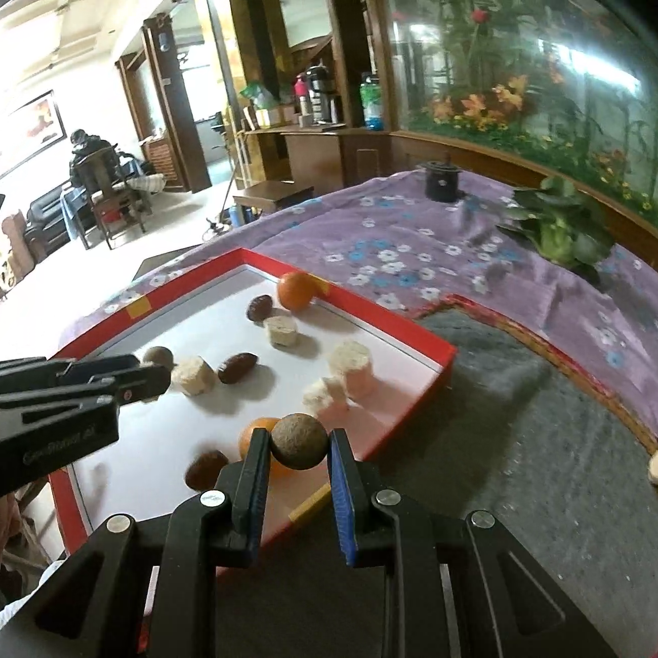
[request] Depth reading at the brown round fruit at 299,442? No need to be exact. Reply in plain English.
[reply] Seen from the camera, the brown round fruit at 299,442 lies at a depth of 11 centimetres.
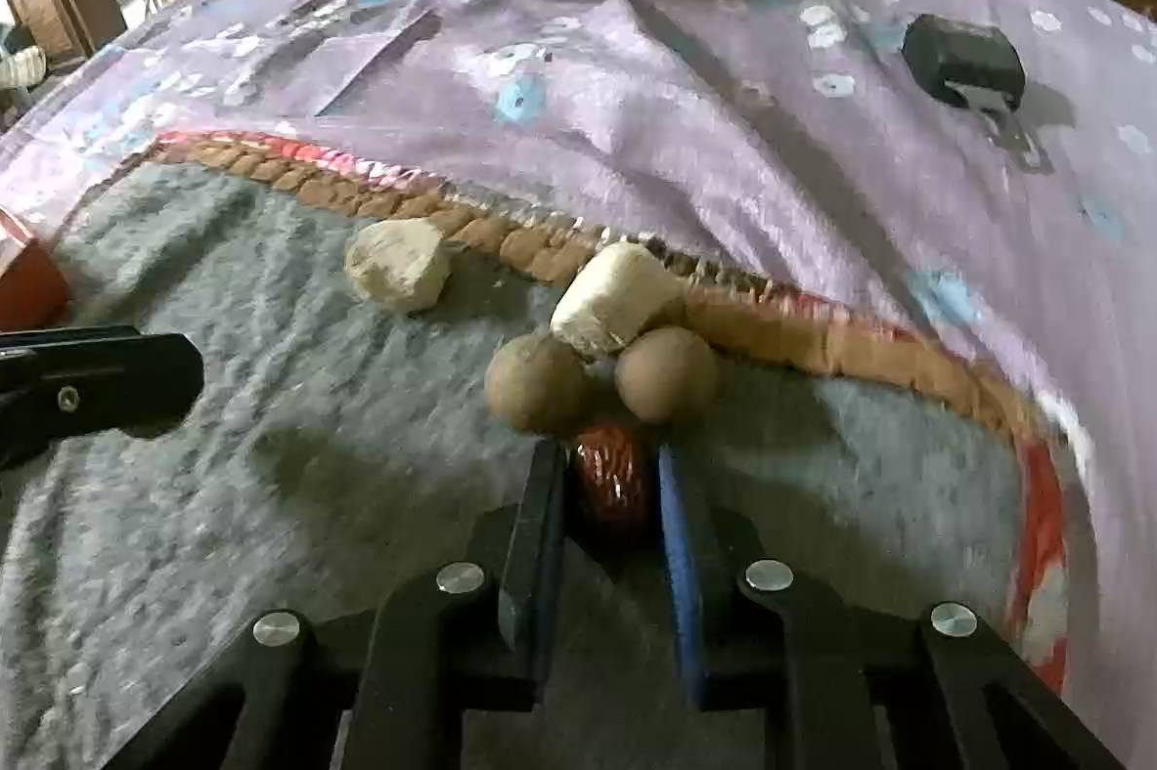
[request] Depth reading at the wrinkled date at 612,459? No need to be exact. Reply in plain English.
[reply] Seen from the camera, the wrinkled date at 612,459 lies at a depth of 11 centimetres.
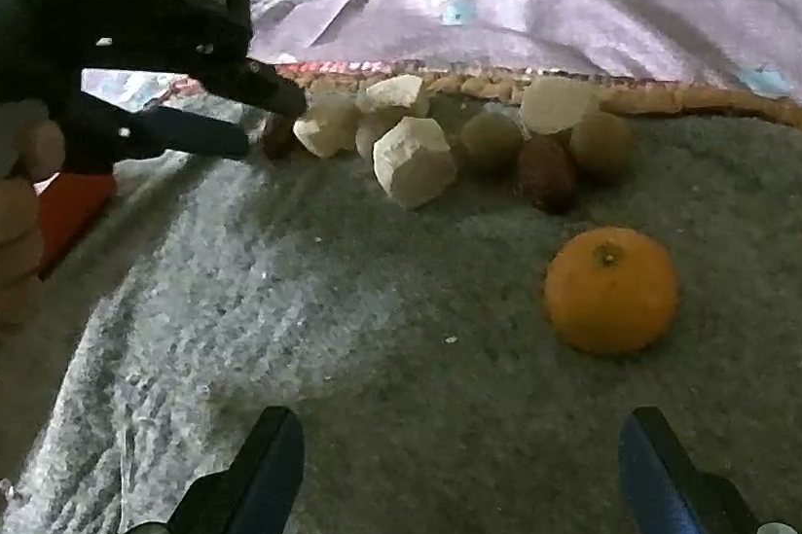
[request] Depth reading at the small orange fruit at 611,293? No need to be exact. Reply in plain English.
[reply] Seen from the camera, the small orange fruit at 611,293 lies at a depth of 14 centimetres.
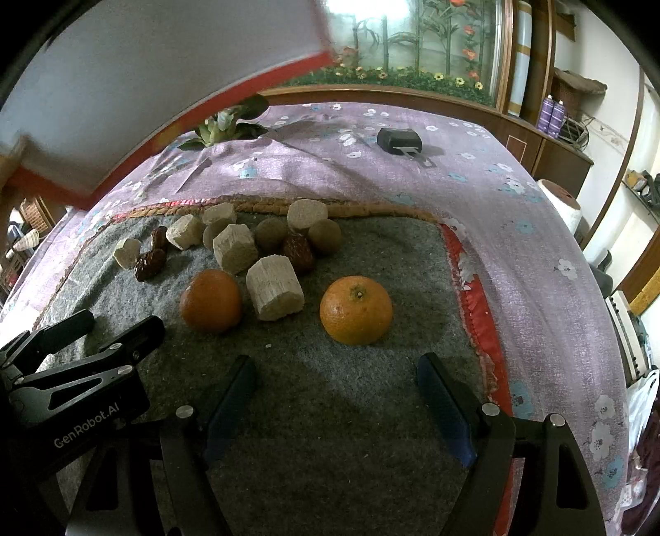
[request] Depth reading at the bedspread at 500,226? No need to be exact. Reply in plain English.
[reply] Seen from the camera, the bedspread at 500,226 lies at a depth of 19 centimetres.
